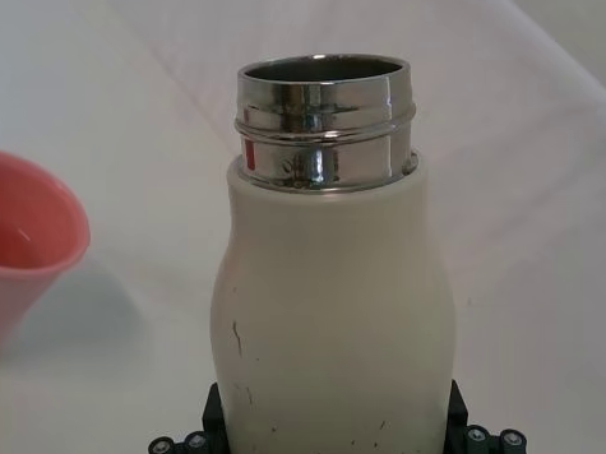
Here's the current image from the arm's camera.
I need to know which is nearer the camera, point (336, 218) or point (305, 36).
point (336, 218)
I need to know which of point (345, 421) and point (268, 7) is farther from the camera.
point (268, 7)
Along the camera's optical axis, how much farther is point (200, 406) than point (370, 319)?
189 millimetres
